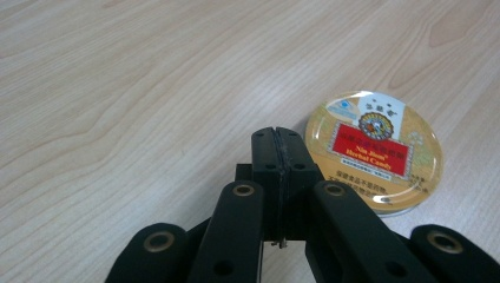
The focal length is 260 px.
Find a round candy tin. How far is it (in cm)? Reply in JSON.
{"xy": [372, 144], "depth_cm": 13.4}
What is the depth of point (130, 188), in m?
0.147
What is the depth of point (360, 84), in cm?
18.0
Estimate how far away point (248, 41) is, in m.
0.201
